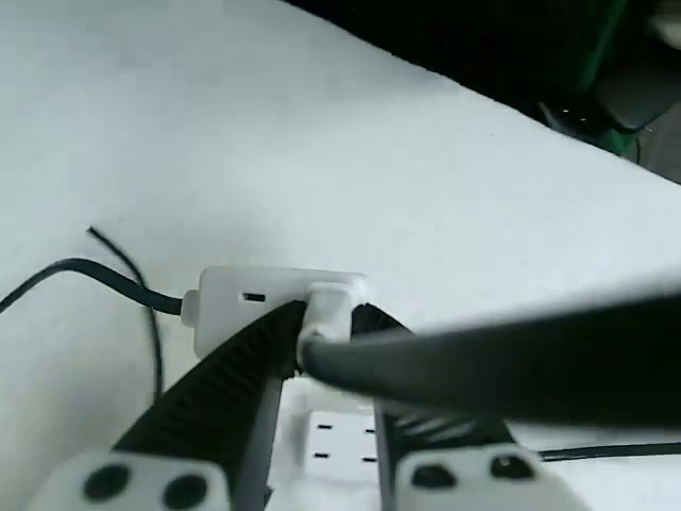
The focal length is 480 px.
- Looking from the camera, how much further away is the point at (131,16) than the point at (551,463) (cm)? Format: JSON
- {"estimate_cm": 11.4}
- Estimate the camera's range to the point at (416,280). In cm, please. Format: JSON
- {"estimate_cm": 27.9}
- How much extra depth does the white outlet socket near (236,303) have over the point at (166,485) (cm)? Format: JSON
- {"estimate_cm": 7.3}
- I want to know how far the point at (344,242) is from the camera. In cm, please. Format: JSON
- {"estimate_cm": 28.6}
